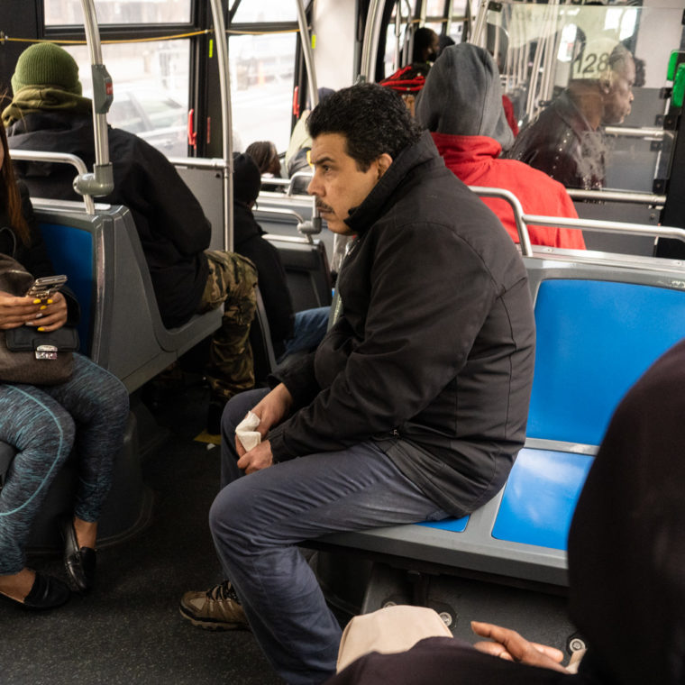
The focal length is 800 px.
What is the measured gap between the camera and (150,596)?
94.8 inches

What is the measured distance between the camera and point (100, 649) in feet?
7.12

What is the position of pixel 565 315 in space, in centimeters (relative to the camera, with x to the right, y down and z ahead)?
(63, -7, 224)

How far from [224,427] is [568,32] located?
140 inches

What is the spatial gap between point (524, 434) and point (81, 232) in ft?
5.07

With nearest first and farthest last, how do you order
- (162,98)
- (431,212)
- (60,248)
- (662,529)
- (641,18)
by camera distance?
1. (662,529)
2. (431,212)
3. (60,248)
4. (641,18)
5. (162,98)

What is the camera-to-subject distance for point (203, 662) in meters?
2.13

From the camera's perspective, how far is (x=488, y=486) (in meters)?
1.84

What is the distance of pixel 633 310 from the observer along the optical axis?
2184 millimetres

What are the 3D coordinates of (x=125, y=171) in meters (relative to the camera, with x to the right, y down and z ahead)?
(-0.75, -0.59, 2.76)

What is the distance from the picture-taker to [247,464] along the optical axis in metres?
1.96

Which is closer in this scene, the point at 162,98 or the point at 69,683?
the point at 69,683

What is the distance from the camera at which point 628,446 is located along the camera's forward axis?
616mm

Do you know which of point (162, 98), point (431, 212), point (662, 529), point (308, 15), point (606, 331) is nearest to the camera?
point (662, 529)

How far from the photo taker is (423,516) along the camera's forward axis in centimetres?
184

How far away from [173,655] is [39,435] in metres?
0.70

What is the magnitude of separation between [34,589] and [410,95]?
13.1ft

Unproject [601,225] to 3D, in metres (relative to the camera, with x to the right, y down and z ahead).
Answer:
(0.76, -0.34, 2.35)

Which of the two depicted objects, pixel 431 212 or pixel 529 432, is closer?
pixel 431 212

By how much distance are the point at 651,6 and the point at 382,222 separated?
3.39m

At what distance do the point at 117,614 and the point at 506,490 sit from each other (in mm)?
1187

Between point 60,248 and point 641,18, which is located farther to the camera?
point 641,18

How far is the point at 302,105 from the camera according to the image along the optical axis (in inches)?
339
